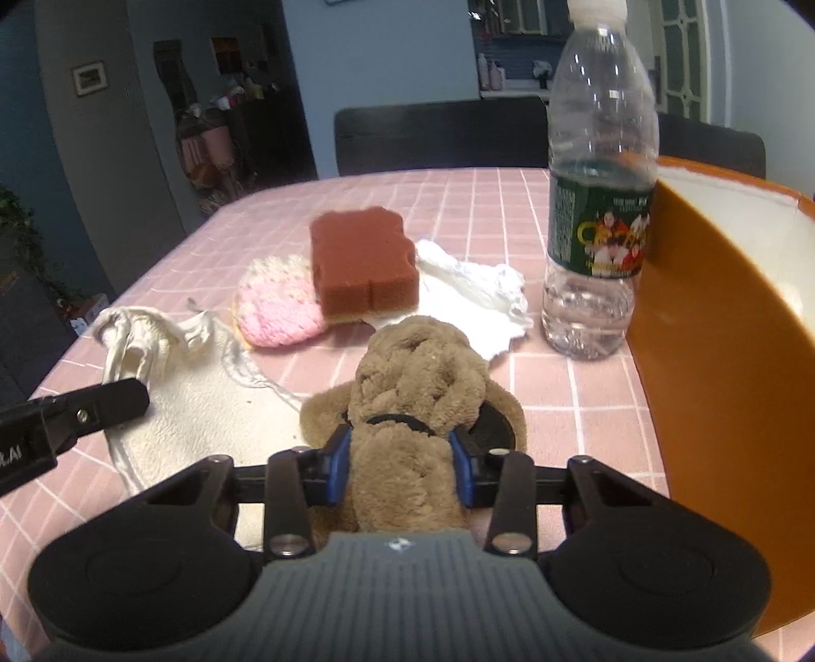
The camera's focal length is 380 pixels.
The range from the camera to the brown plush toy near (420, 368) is 0.15 metres.
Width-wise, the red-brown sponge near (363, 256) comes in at 0.07 metres.
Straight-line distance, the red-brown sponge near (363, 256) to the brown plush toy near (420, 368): 0.13 metres.
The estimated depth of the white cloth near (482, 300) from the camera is 0.26 metres.
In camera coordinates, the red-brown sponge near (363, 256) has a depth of 0.25 metres.
